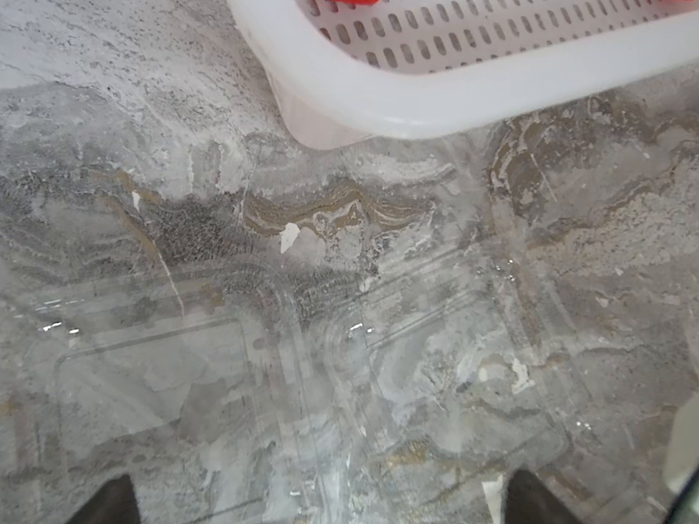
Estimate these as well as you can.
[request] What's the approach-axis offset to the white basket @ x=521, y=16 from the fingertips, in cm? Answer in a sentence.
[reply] The approach depth from the fingertips to the white basket is about 20.1 centimetres.
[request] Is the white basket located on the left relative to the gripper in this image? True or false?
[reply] false
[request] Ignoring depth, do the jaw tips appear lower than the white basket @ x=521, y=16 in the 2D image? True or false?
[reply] True.
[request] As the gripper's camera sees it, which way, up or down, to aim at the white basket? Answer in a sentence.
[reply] For the fingers to point right at the white basket, the wrist-cam view says move up.
